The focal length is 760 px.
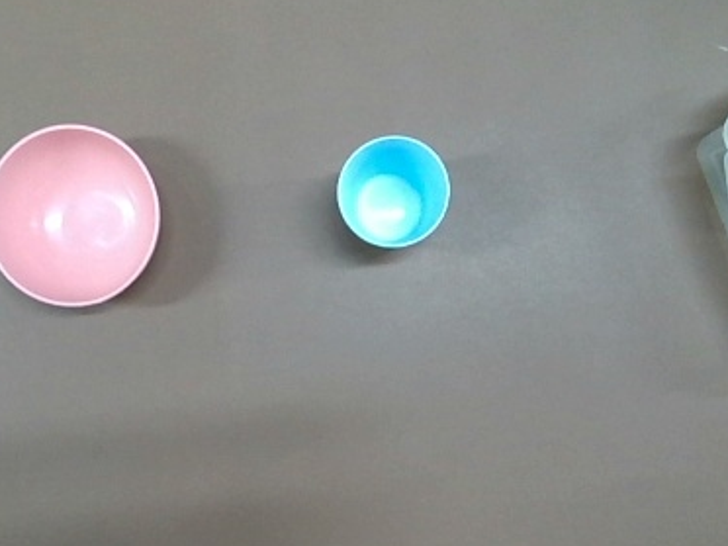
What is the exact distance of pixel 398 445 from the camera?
602mm

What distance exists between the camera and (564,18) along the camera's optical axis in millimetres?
622

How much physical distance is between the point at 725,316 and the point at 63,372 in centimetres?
53.2

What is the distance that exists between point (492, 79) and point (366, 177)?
127 mm

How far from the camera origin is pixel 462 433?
60.3 centimetres

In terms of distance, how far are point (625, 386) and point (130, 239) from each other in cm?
40.9

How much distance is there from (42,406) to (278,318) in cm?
21.0

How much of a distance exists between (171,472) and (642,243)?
419mm

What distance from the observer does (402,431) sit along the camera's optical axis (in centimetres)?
60.3

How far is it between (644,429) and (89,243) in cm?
46.7

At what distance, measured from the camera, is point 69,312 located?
0.607 metres

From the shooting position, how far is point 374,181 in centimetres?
60.5

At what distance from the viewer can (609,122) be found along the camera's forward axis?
618 millimetres

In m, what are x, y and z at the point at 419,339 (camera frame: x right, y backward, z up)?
(0.044, -0.607, -0.054)

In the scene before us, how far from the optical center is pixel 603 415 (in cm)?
60.4

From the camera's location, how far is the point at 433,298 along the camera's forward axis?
0.609 m

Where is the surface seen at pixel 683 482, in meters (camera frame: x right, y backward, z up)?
(0.254, -0.602, -0.167)

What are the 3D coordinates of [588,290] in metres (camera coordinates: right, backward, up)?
(0.176, -0.610, -0.015)
